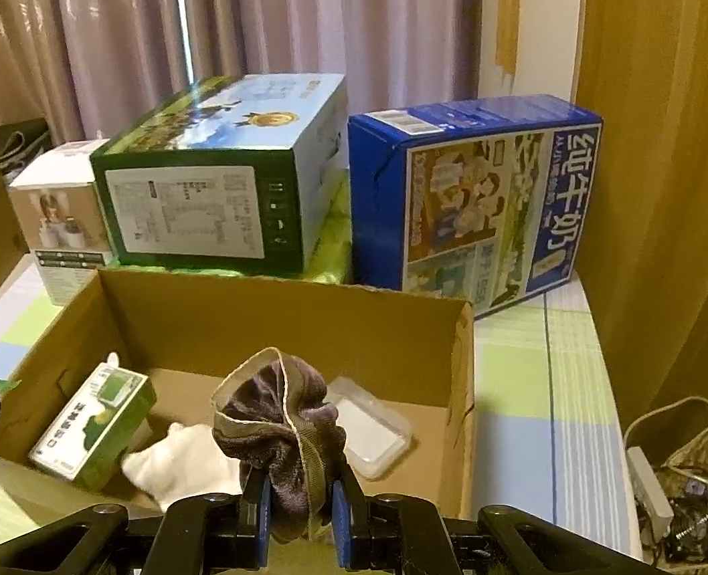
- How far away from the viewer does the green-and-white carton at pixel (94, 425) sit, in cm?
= 35.0
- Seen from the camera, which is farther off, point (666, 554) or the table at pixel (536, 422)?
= point (666, 554)
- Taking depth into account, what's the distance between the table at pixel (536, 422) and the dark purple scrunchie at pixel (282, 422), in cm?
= 38.4
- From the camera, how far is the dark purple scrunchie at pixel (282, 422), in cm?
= 12.8
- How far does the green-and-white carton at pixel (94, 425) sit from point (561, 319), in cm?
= 51.1
